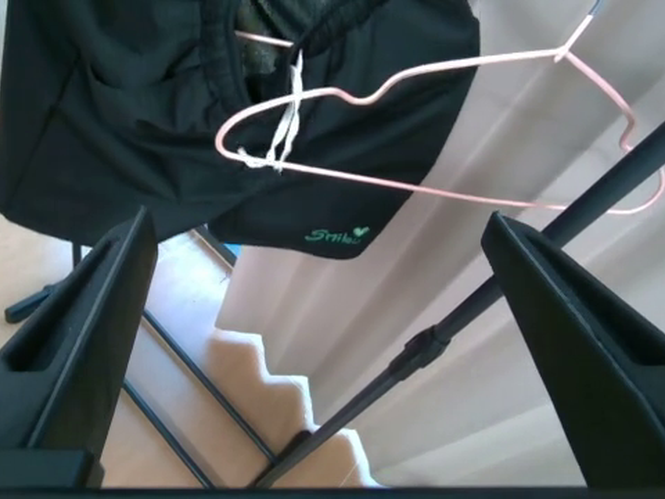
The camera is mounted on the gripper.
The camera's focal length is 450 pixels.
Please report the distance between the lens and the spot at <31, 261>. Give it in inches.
48.0 inches
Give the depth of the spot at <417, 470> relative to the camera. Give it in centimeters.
108.3 centimeters
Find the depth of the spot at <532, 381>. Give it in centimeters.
76.0 centimeters
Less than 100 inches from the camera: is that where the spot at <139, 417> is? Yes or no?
Yes
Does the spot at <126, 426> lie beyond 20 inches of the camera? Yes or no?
Yes
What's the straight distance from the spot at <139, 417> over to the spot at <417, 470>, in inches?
27.5 inches
